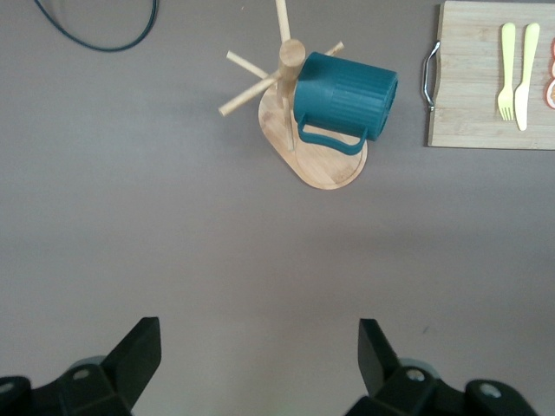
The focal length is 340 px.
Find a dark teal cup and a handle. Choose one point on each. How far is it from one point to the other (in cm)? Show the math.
Dark teal cup: at (343, 95), depth ≈ 33.9 cm
Handle: at (438, 42), depth ≈ 57.0 cm
Offset in the image plane ≈ 26.9 cm
Depth offset = 57.0 - 33.9 = 23.1 cm
Distance = √(offset in the image plane² + depth offset²) = √(26.9² + 23.1²) = 35.5 cm
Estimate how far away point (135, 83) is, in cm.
58.3
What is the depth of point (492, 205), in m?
0.630
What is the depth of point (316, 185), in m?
0.608
